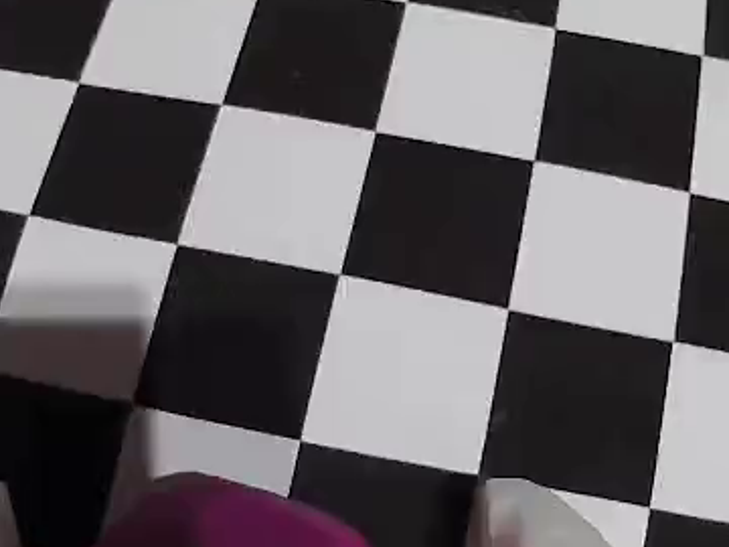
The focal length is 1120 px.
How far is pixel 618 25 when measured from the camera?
141 millimetres

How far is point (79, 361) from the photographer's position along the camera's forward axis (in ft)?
0.418

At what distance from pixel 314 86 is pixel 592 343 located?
4.7 centimetres

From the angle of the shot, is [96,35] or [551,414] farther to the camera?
[96,35]

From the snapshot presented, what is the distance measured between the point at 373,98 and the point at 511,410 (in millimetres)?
43

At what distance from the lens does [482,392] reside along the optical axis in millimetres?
125

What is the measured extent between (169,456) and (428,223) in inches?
1.61

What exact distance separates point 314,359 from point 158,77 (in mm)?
44

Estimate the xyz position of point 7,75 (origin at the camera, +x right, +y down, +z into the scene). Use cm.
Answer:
(-4.9, -2.7, 14.2)

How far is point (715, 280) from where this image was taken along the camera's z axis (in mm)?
129

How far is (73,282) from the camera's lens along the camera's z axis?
0.430 ft

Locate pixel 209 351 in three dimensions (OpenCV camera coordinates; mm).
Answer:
(-18, 9, 127)

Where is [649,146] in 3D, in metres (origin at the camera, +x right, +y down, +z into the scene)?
(0.036, -0.016, 0.135)

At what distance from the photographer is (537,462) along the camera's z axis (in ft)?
0.399

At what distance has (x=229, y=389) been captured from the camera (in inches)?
4.95

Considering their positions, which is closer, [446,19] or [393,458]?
[393,458]

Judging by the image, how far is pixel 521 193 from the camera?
0.134m

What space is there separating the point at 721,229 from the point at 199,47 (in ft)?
0.232

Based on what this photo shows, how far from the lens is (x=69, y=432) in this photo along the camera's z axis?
4.91 inches

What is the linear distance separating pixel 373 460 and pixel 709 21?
0.074 m
